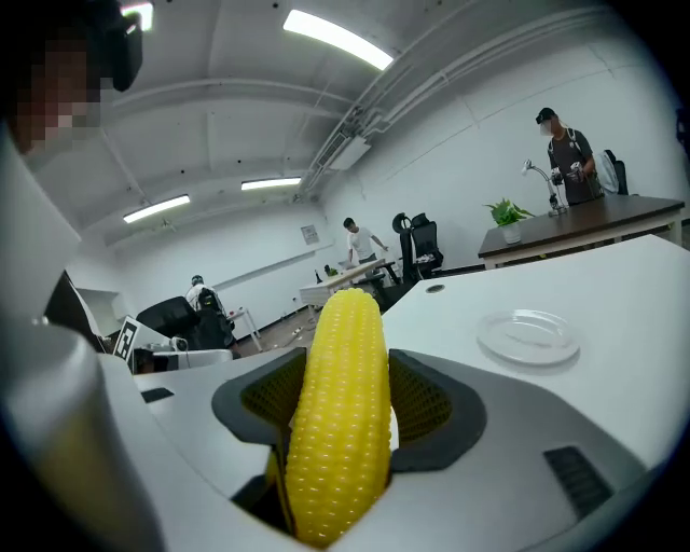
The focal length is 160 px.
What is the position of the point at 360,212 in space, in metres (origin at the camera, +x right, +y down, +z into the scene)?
(0.352, -1.438, 3.874)

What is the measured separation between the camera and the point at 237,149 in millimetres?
2219

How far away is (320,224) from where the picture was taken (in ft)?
16.449

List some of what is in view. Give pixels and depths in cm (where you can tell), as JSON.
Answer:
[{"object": "dark counter", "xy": [582, 221]}, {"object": "small green plant", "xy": [505, 210]}, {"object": "corn cob", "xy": [336, 422], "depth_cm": 6.9}]

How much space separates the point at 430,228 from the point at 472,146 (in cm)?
142.4

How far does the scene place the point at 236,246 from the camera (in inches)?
141.71

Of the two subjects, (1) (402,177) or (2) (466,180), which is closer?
(2) (466,180)

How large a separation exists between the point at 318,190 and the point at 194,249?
3770 mm

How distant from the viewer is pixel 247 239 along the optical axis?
12.358 feet

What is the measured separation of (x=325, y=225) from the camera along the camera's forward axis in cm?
508.8

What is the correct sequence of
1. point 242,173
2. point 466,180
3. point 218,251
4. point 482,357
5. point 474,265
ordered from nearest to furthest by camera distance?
point 482,357 < point 466,180 < point 474,265 < point 242,173 < point 218,251

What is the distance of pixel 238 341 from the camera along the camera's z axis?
3.239m

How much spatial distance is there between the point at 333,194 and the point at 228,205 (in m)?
2.795

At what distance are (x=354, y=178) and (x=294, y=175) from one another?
1461 millimetres

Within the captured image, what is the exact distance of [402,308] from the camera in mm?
500

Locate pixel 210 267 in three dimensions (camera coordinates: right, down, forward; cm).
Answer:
(-320.0, -8.0, 320.9)

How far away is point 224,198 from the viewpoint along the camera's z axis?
124.95 inches

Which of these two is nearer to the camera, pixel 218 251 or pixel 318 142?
pixel 318 142
